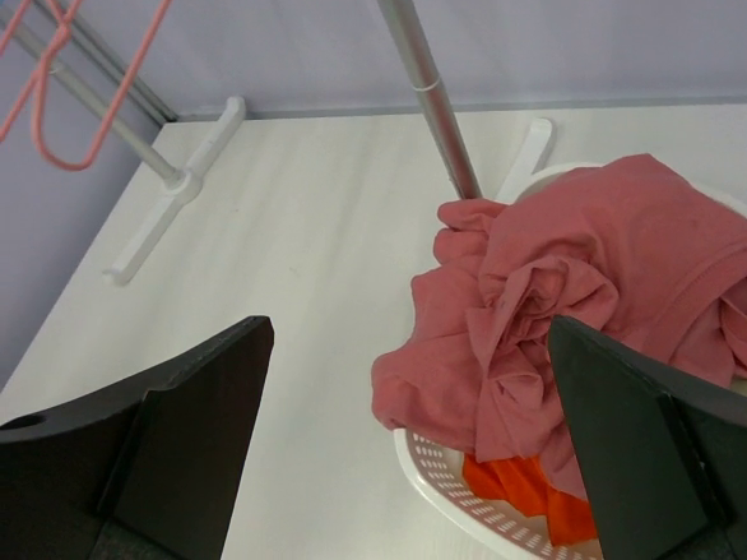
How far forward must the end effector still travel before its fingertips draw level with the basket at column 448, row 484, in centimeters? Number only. 4.6
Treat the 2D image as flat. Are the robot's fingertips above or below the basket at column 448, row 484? above
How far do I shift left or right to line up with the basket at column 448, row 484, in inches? right by 1.3
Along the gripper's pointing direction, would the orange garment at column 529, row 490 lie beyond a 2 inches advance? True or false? false
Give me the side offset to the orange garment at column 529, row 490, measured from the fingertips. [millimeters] right by 100
